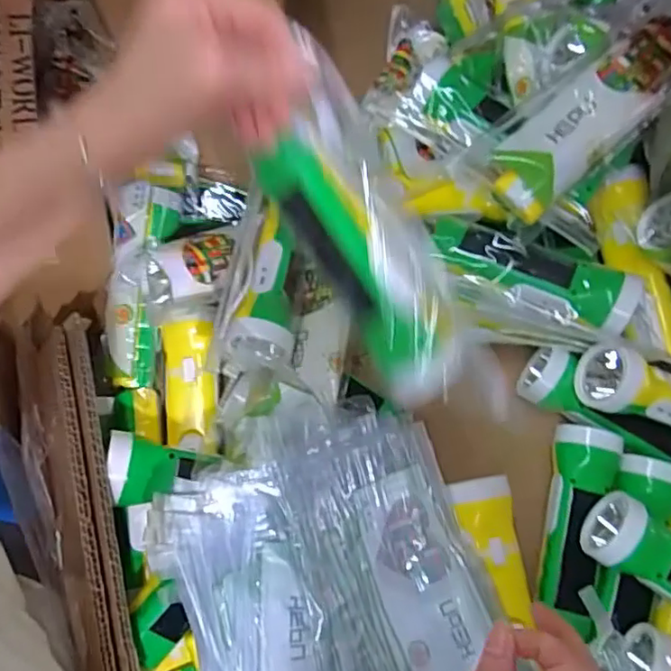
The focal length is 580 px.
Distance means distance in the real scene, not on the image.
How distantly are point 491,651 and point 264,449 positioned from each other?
0.182 meters

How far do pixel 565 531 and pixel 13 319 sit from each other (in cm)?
45.8

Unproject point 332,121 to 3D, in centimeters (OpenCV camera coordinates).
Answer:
(-0.2, -11.2, 31.0)

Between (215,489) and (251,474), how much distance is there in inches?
0.99

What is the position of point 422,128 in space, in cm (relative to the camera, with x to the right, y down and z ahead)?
(7.0, -16.7, 48.1)

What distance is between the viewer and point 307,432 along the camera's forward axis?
0.407 m

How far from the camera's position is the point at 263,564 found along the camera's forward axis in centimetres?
37.7

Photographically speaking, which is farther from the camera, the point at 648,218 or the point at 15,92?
the point at 648,218

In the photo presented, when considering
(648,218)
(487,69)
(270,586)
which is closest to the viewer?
(270,586)

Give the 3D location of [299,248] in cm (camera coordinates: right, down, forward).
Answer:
(-3.0, -7.1, 48.0)

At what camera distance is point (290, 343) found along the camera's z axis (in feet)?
1.460

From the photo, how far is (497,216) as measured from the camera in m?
0.507

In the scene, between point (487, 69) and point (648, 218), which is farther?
point (487, 69)

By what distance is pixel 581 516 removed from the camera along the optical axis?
45.7 cm

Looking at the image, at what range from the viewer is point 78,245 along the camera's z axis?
43.2 centimetres

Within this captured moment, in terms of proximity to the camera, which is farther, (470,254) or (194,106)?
(470,254)

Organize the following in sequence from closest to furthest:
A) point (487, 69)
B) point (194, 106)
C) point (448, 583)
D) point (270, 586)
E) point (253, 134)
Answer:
1. point (194, 106)
2. point (253, 134)
3. point (270, 586)
4. point (448, 583)
5. point (487, 69)

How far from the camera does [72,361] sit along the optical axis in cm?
40.3

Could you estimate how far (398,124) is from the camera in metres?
0.481

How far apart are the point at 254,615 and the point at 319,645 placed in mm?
49

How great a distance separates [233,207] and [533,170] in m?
0.265

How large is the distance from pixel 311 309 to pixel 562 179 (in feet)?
0.683

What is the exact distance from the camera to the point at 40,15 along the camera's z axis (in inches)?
19.76
